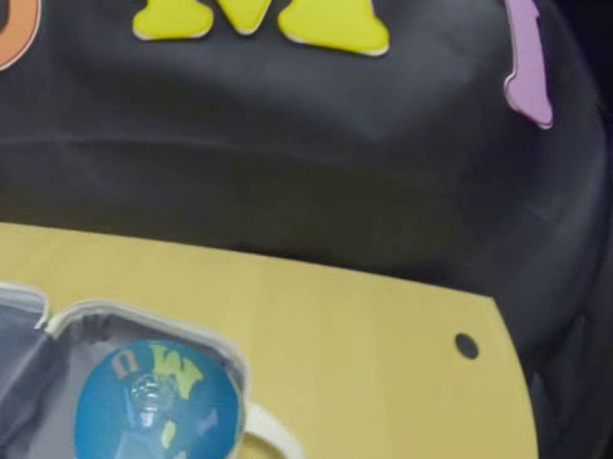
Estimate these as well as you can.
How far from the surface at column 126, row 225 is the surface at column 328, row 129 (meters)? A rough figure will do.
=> 0.38
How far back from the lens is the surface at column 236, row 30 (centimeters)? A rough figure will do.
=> 53
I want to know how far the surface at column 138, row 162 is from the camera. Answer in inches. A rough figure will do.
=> 24
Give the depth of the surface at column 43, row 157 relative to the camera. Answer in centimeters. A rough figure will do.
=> 55
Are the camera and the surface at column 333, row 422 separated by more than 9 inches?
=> yep
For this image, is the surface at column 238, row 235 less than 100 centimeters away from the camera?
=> yep
